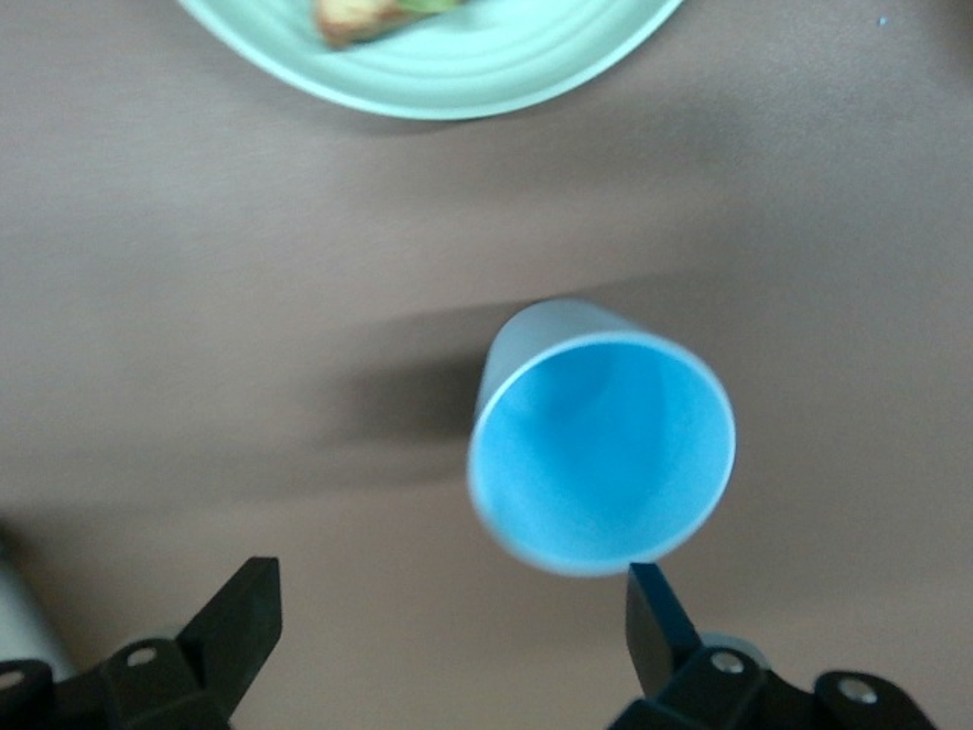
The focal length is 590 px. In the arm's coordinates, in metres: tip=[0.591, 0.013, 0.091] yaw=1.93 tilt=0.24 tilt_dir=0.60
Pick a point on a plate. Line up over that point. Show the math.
Plate: pixel (491, 57)
Spot straight below the gripper: (453, 444)
Offset right in the image ~ 0.020 m
Offset up in the image ~ 0.150 m
Image right, in the arm's axes = (cos(yaw), sin(yaw)) = (cos(1.93), sin(1.93)) = (-0.352, 0.936)
Image up, in the arm's axes = (-sin(yaw), cos(yaw)) = (-0.936, -0.352)
Move = offset right * image right + offset up * image up = 0.020 * (-0.352, 0.936) + 0.150 * (-0.936, -0.352) = (-0.147, -0.034) m
New position = tip + move = (0.591, 0.013) + (-0.147, -0.034) = (0.444, -0.021) m
Length of the move = sqrt((-0.147)**2 + (-0.034)**2) = 0.151 m
Already lined up (within 0.02 m)? 0.151 >= 0.02, so no
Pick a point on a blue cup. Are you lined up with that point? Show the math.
Blue cup: pixel (602, 444)
Spot straight below the gripper: (453, 444)
Offset right in the image ~ 0.058 m
Offset up in the image ~ 0.010 m
Image right, in the arm's axes = (cos(yaw), sin(yaw)) = (cos(1.93), sin(1.93)) = (-0.352, 0.936)
Image up, in the arm's axes = (-sin(yaw), cos(yaw)) = (-0.936, -0.352)
Move = offset right * image right + offset up * image up = 0.058 * (-0.352, 0.936) + 0.010 * (-0.936, -0.352) = (-0.030, 0.051) m
New position = tip + move = (0.591, 0.013) + (-0.030, 0.051) = (0.561, 0.064) m
Length of the move = sqrt((-0.030)**2 + 0.051**2) = 0.059 m
Lined up (within 0.02 m)? 0.059 >= 0.02, so no
